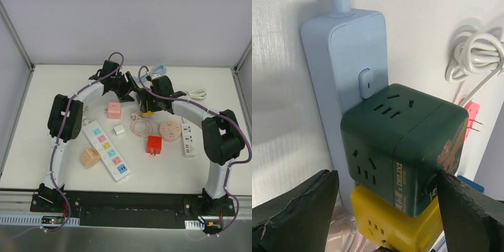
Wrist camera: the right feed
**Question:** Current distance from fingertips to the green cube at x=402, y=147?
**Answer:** About 1.2 in.

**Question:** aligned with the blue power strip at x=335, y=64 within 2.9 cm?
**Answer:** No.

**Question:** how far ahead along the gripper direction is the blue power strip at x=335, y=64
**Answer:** About 1.1 in.

